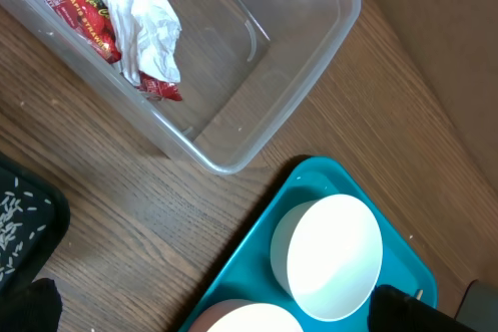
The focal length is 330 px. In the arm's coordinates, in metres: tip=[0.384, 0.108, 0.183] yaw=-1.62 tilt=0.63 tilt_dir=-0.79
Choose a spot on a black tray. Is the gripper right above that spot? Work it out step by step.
Black tray: at (4, 171)
Spot straight below the gripper: (112, 219)
Error right in the image ≈ -0.075 m
Error up in the image ≈ 0.038 m
Image right, in the arm's axes = (cos(yaw), sin(yaw)) = (cos(-1.62), sin(-1.62)) = (-0.049, -0.999)
Image up, in the arm's axes = (-sin(yaw), cos(yaw)) = (0.999, -0.049)
Move = error right × image right + error up × image up = -0.075 × (-0.049, -0.999) + 0.038 × (0.999, -0.049) = (0.042, 0.073) m
Target = tip + move = (0.384, 0.108) + (0.042, 0.073) = (0.426, 0.181) m
Distance to move = √(0.042² + 0.073²) = 0.084 m
Lined up (within 0.02 m)? 0.084 ≥ 0.02, so no
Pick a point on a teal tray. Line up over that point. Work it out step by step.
Teal tray: at (320, 180)
Spot straight below the gripper: (112, 219)
Error right in the image ≈ 0.215 m
Error up in the image ≈ 0.036 m
Image right, in the arm's axes = (cos(yaw), sin(yaw)) = (cos(-1.62), sin(-1.62)) = (-0.049, -0.999)
Image up, in the arm's axes = (-sin(yaw), cos(yaw)) = (0.999, -0.049)
Move = error right × image right + error up × image up = 0.215 × (-0.049, -0.999) + 0.036 × (0.999, -0.049) = (0.025, -0.217) m
Target = tip + move = (0.384, 0.108) + (0.025, -0.217) = (0.409, -0.109) m
Distance to move = √(0.025² + (-0.217)²) = 0.218 m
Lined up before the move (within 0.02 m)? 0.218 ≥ 0.02, so no
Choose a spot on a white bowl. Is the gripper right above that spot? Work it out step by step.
White bowl: at (327, 250)
Spot straight below the gripper: (112, 219)
Error right in the image ≈ 0.216 m
Error up in the image ≈ -0.038 m
Image right, in the arm's axes = (cos(yaw), sin(yaw)) = (cos(-1.62), sin(-1.62)) = (-0.049, -0.999)
Image up, in the arm's axes = (-sin(yaw), cos(yaw)) = (0.999, -0.049)
Move = error right × image right + error up × image up = 0.216 × (-0.049, -0.999) + (-0.038) × (0.999, -0.049) = (-0.049, -0.214) m
Target = tip + move = (0.384, 0.108) + (-0.049, -0.214) = (0.335, -0.106) m
Distance to move = √((-0.049)² + (-0.214)²) = 0.220 m
Lined up (within 0.02 m)? 0.220 ≥ 0.02, so no
